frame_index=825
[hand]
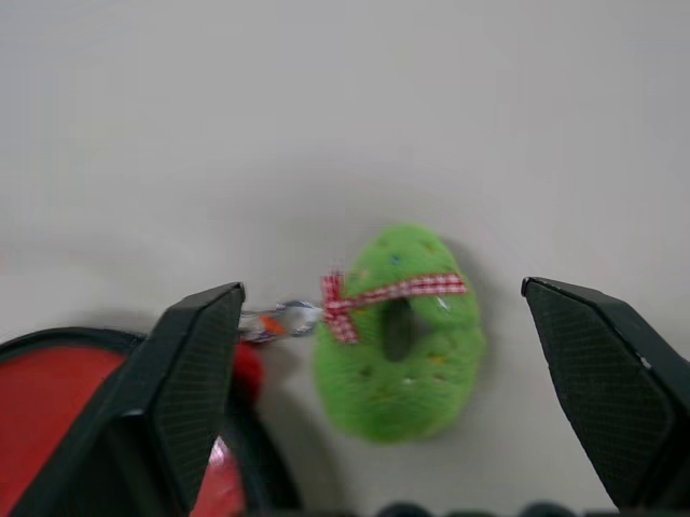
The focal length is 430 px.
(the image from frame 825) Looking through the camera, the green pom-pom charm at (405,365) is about 0.140 meters away.
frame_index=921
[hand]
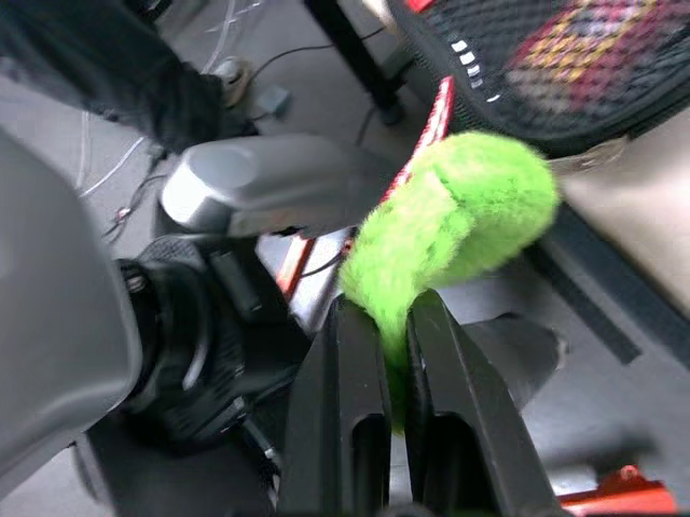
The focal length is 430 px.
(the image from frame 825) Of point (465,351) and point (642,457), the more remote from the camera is point (465,351).
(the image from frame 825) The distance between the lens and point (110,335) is 0.159 meters.
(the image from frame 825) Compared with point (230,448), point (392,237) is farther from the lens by 0.029 meters.
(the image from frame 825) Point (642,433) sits 0.064 meters from the camera.
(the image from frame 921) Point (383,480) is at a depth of 0.065 meters.
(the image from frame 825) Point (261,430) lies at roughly 0.138 meters from the camera.
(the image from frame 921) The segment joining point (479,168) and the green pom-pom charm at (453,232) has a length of 0.013 meters.
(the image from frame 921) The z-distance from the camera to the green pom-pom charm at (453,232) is 0.080 meters.
